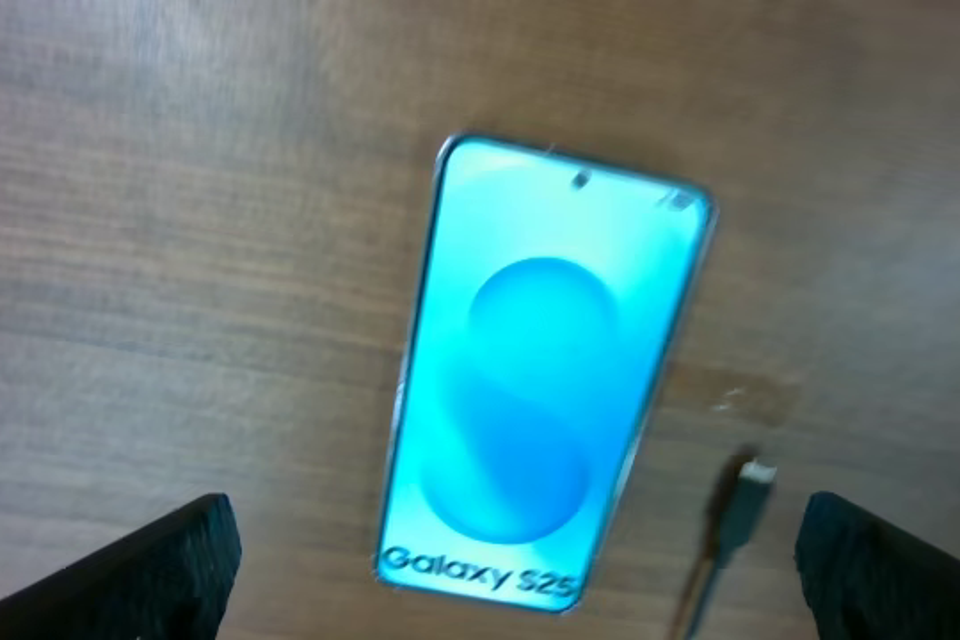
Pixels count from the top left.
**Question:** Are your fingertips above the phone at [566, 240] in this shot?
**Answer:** No.

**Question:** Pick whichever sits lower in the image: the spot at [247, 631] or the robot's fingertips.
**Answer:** In the image, the spot at [247, 631] appears lower than the robot's fingertips.

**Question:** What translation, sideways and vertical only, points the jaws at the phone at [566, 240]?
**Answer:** In its own frame, the gripper should go toward the phone at [566, 240] by 1 inch right and 1 inch up.

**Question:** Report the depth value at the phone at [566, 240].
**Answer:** Measured from the camera, the phone at [566, 240] is 6 inches away.

